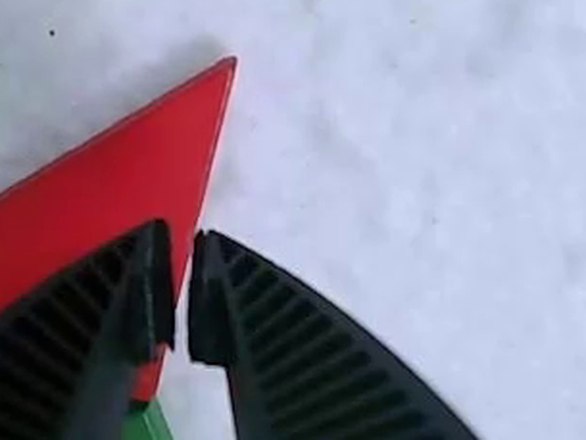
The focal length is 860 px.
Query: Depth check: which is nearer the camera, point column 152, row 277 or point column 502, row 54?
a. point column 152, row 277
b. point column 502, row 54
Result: a.
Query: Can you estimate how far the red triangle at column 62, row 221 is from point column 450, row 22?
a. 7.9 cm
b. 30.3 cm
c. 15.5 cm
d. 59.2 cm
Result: a.
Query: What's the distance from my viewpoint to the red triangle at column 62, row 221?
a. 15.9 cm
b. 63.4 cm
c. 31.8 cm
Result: a.
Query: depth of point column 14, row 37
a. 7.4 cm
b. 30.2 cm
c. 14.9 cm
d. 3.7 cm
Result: c.
